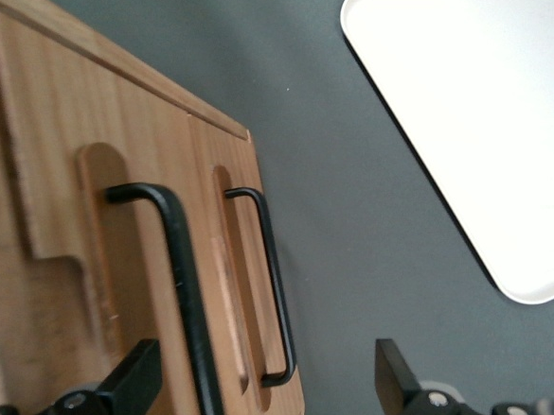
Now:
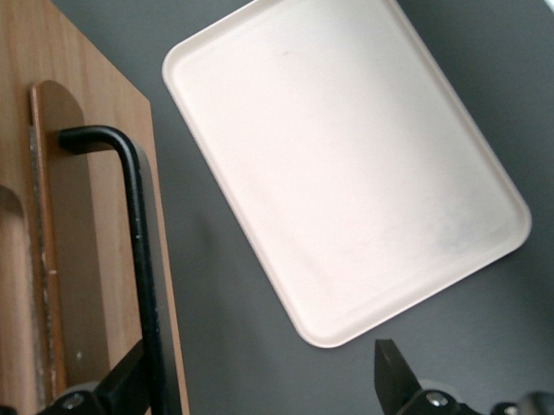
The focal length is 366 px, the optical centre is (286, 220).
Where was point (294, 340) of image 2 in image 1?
[489, 293]
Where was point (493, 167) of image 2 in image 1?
out of view
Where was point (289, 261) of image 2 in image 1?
[485, 214]
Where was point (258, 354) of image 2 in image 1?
[450, 308]
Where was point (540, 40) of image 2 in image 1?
out of view
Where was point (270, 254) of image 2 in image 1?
[463, 208]
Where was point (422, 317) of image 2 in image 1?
out of view
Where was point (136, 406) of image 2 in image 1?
on the gripper
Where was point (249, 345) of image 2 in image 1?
[440, 299]
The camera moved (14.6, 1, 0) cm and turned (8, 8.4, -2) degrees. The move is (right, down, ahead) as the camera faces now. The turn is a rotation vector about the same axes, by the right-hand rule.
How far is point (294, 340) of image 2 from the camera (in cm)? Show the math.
Match in image 1: (489, 293)
Lens distortion: small
Corrected for the turn = (489, 293) rotated by (-8, -8.4, 2) degrees = (426, 347)
Disparity in x = 426 − 294 = 132 px
Pixels from centre = 426 − 286 = 140 px
Depth = (focal length × move right − pixels from centre × move ahead) ÷ disparity = (366 × 14.6 − 140 × 0) ÷ 132 = (5343.6 − 0) ÷ 132 = 5343.6 ÷ 132 = 40.5 cm
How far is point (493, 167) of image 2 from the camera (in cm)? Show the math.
Match in image 1: out of view, so can't triangulate
Depth by eye ≈ 39.1 cm
